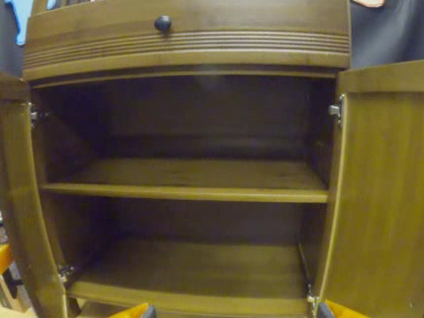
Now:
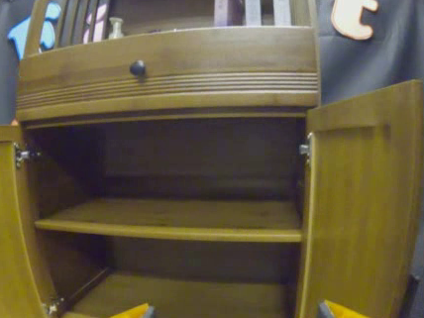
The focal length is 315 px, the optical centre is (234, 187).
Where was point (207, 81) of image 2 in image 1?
[236, 38]
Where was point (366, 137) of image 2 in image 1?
[416, 102]
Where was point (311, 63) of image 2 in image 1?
[343, 26]
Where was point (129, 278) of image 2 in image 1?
[142, 243]
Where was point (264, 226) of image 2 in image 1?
[285, 186]
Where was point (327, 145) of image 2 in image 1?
[363, 107]
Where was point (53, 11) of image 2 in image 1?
out of view
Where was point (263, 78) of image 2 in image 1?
[294, 38]
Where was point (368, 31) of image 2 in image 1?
out of view
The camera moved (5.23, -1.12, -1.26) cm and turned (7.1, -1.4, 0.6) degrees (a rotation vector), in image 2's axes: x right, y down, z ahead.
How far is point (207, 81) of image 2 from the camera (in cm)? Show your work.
Match in image 1: (236, 38)
Lens distortion: too large to triangulate
Depth by eye ~ 45.1 cm
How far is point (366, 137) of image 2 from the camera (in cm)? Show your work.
Match in image 1: (416, 102)
Lens distortion: too large to triangulate
Depth by eye ~ 26.4 cm
